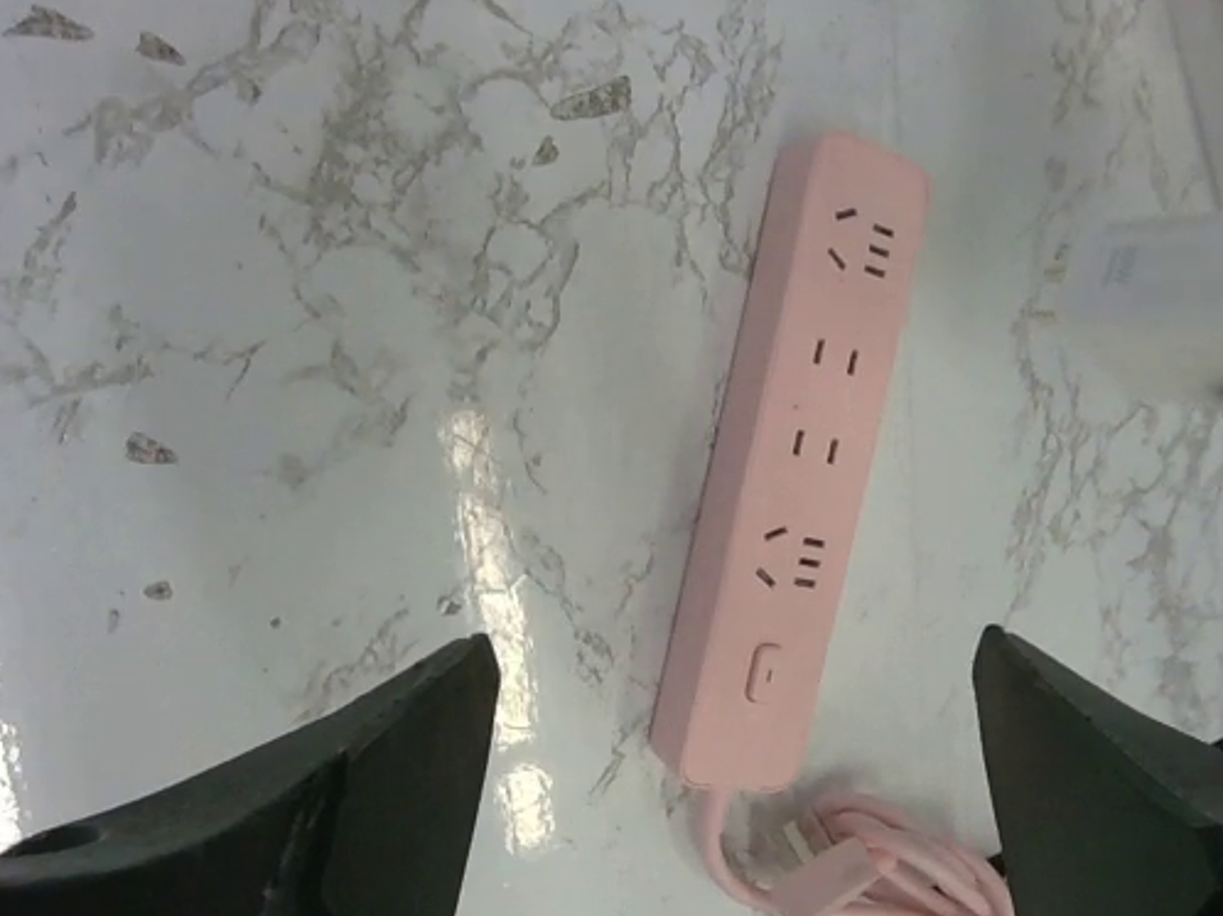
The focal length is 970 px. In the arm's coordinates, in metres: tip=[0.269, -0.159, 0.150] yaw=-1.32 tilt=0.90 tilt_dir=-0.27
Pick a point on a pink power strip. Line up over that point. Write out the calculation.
Pink power strip: at (823, 318)
Where the gripper would land: (468, 541)
Error right in the image ≈ 0.102 m
Error up in the image ≈ 0.063 m
Image right, in the arm's axes = (cos(yaw), sin(yaw)) = (cos(-1.32), sin(-1.32)) = (0.248, -0.969)
Image up, in the arm's axes = (-sin(yaw), cos(yaw)) = (0.969, 0.248)
Move = error right · image right + error up · image up = 0.102 · (0.248, -0.969) + 0.063 · (0.969, 0.248) = (0.086, -0.083) m
New position = tip + move = (0.269, -0.159) + (0.086, -0.083) = (0.355, -0.242) m
Distance to move = √(0.086² + (-0.083)²) = 0.120 m
Lined up to begin with (within 0.02 m)? 0.120 ≥ 0.02, so no
